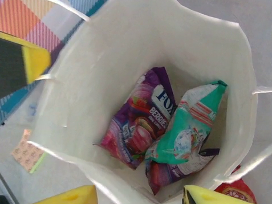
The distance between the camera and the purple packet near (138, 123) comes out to 357 mm.
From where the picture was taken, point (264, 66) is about 426 mm away.
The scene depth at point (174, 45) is 305 mm.
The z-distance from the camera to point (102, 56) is 282 mm.
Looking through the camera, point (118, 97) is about 345 mm away.
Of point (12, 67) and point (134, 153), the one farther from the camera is point (134, 153).
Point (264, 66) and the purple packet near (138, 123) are 269 mm apart.
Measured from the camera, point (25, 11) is 534 mm away.
